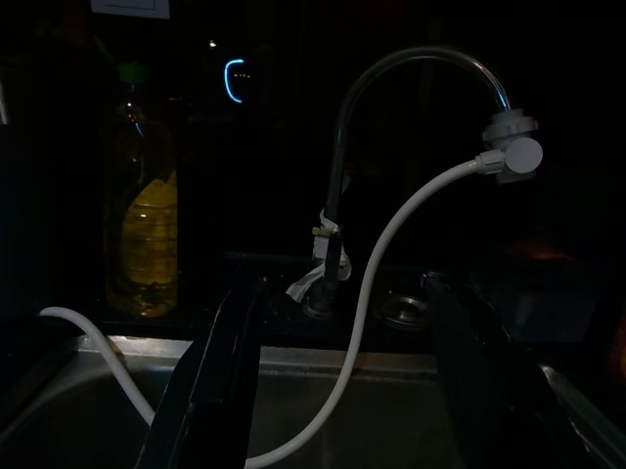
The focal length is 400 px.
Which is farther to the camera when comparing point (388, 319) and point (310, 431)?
point (388, 319)

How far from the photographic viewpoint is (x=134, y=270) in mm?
436

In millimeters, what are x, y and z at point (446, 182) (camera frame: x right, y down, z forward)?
(113, -39, 336)

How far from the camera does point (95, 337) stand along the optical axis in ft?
1.287

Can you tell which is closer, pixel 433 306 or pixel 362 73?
pixel 433 306

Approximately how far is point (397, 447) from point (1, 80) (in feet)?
1.684

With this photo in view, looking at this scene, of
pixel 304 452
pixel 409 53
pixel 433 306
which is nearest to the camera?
pixel 433 306

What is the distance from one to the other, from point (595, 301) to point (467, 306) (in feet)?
1.562

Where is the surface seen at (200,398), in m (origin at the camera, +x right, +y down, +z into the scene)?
(-0.018, 0.028, 0.064)

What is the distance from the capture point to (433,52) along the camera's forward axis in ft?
1.136

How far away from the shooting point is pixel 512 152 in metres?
0.323

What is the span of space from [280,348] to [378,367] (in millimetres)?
109

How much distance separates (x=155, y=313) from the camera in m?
0.440

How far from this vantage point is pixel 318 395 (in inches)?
16.46

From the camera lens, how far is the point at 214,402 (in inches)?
2.50

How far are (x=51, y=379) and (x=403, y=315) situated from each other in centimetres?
37.1

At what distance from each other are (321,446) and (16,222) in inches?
14.79

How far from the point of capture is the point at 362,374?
42.4 cm

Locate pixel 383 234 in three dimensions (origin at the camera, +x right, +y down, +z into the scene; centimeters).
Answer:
(6.7, 0.6, 37.6)

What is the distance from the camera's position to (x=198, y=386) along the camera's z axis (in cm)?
6.6

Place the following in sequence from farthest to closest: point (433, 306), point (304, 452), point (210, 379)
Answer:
point (304, 452) > point (433, 306) > point (210, 379)

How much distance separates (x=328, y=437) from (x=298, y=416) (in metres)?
0.037
